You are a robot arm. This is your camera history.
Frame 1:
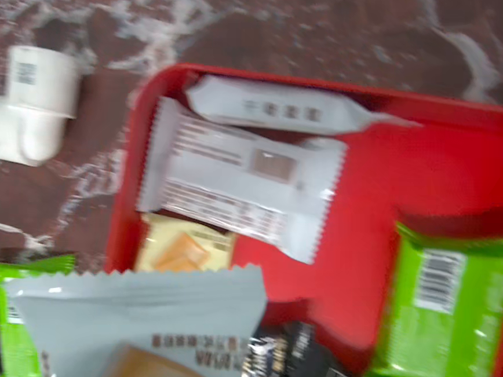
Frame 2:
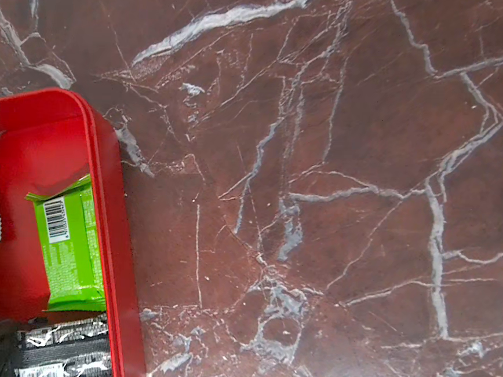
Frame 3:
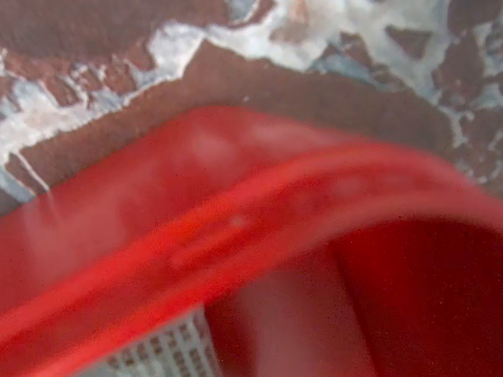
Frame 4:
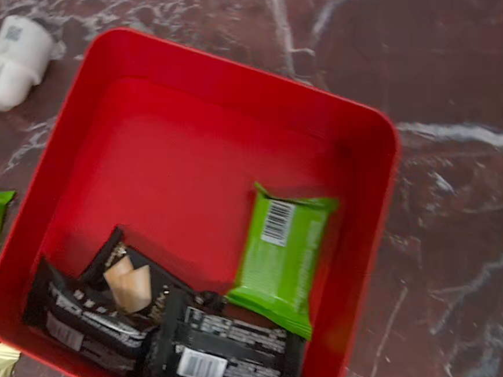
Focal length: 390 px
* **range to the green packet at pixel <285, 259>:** 26 cm
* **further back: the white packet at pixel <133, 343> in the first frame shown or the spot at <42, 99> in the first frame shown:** the spot at <42, 99> in the first frame shown
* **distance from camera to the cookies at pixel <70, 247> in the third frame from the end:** 23 cm
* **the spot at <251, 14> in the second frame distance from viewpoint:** 27 cm
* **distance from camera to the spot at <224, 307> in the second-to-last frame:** 10 cm
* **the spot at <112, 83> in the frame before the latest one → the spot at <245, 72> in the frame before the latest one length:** 3 cm
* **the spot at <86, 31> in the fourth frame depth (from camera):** 28 cm
